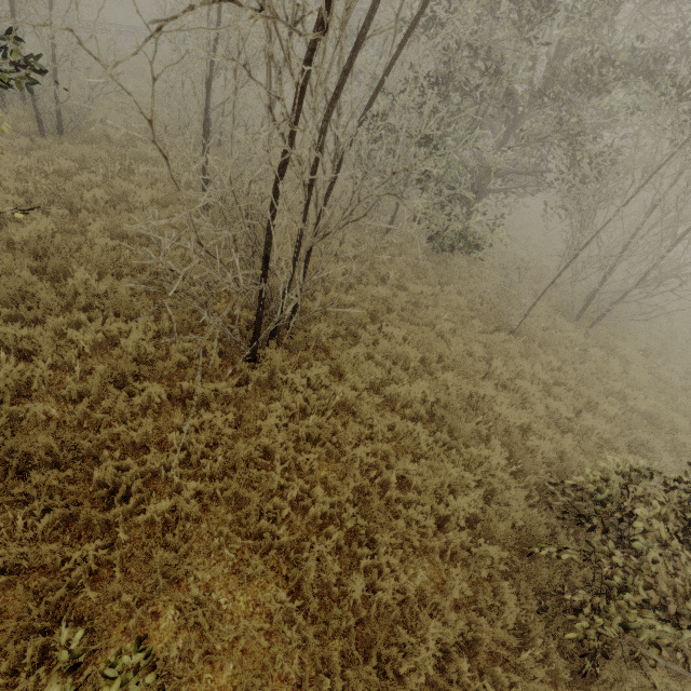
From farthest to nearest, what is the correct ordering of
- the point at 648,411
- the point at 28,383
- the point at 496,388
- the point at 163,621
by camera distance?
the point at 648,411, the point at 496,388, the point at 28,383, the point at 163,621

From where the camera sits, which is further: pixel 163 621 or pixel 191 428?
pixel 191 428

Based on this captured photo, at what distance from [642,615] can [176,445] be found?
5.96 metres

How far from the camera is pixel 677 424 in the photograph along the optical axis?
9.21m

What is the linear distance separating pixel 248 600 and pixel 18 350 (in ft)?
17.1

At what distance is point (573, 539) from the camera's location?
19.1ft

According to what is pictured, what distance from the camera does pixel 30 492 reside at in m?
3.93

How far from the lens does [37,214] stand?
7.57 metres

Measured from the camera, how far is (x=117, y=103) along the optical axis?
14375mm

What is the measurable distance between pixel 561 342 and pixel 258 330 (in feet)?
29.4

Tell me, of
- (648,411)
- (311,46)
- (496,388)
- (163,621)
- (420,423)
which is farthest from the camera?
(648,411)

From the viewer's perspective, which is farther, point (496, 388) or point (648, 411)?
point (648, 411)

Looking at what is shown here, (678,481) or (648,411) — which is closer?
(678,481)

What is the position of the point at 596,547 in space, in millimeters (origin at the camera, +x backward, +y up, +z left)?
(-4379, -2566, -3182)

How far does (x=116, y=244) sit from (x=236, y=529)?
7.25 m

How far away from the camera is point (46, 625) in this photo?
3127 mm

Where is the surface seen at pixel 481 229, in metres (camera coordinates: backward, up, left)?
(-17.50, 5.88, -6.86)

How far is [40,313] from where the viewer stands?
18.8ft

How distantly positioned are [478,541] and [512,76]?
9.56 meters

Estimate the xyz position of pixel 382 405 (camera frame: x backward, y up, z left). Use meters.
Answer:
(-7.09, -1.23, -0.76)

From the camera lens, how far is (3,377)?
15.0 ft

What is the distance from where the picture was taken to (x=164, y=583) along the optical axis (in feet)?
12.5

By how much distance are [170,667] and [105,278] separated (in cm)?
646
